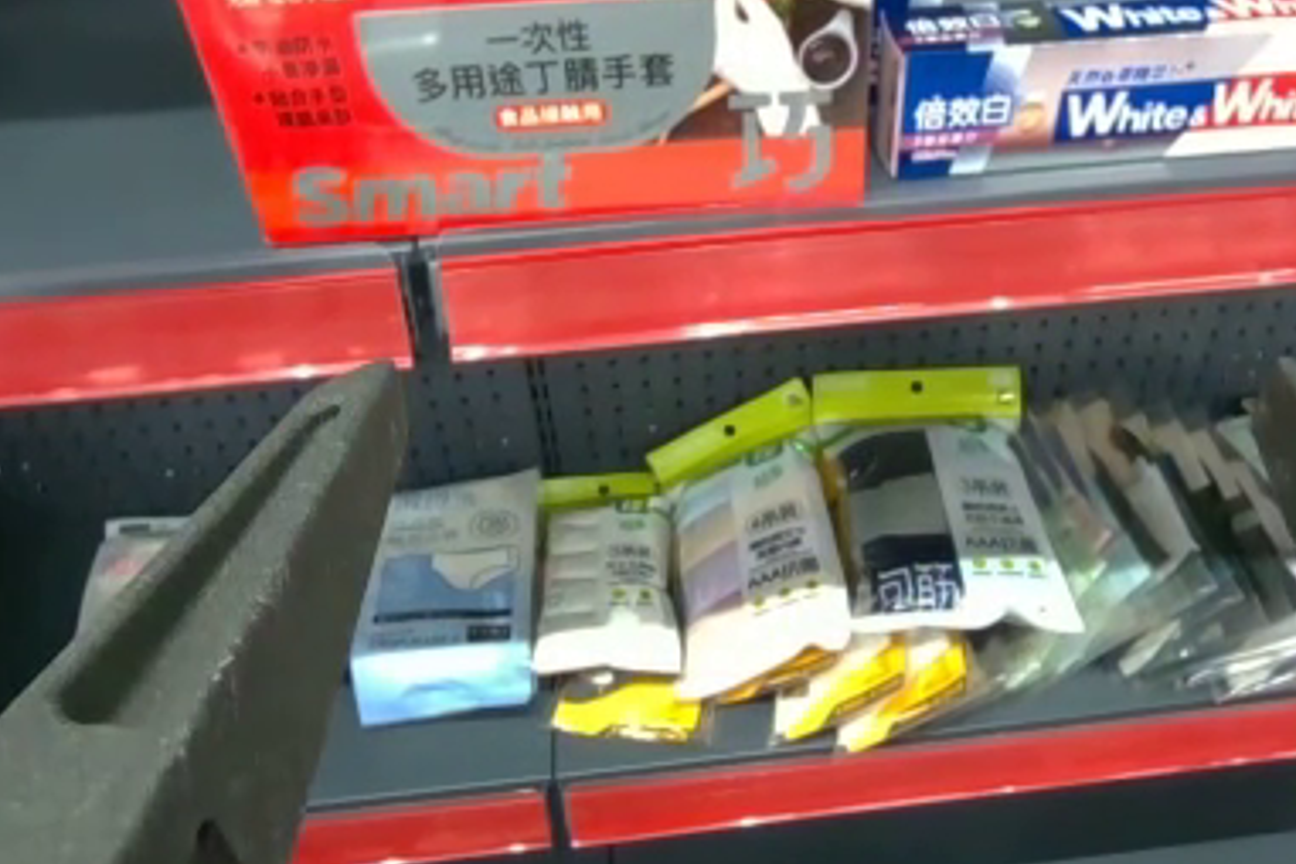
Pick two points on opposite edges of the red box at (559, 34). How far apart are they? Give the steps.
True span ≈ 22.6 cm
Opposite edges: (200, 58), (865, 15)
Apparent span = √((865 - 200)² + (58 - 15)²) = 666 px
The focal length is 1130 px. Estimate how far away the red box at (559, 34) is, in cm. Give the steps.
Distance from the camera = focal length × true span / apparent span = 1130 × 22.6 / 666 = 38.3 cm
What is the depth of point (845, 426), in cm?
81.3
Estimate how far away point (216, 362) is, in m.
0.432
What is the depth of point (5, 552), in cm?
84.6
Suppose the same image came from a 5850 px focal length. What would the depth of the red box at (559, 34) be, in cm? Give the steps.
Distance from the camera = focal length × true span / apparent span = 5850 × 22.6 / 666 = 198.5 cm
